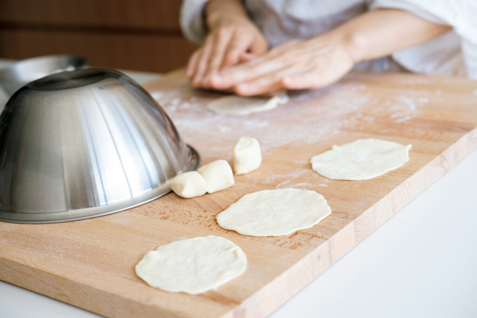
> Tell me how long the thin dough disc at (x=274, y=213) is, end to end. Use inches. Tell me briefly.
It comes to about 4 inches.
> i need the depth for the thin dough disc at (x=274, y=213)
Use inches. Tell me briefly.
Roughly 23 inches.
